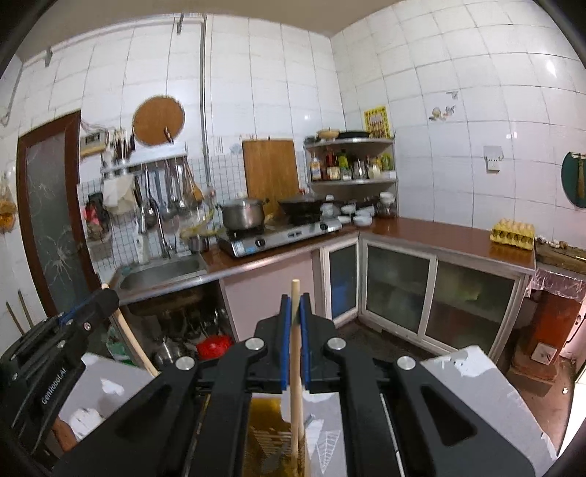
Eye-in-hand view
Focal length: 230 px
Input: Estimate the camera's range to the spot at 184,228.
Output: About 135.3cm from the camera.
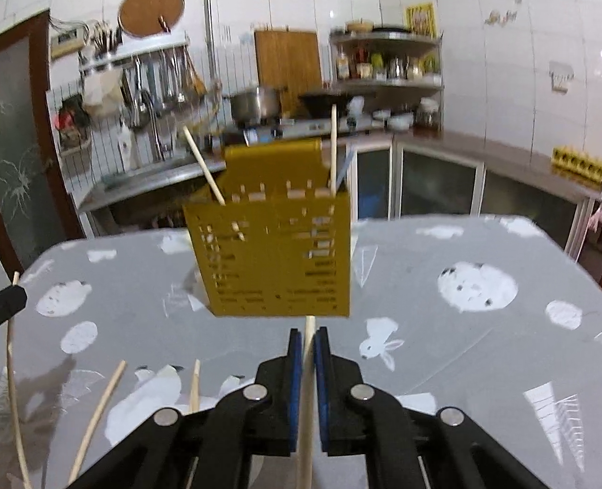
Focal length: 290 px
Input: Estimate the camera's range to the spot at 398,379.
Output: About 21.8cm from the camera.
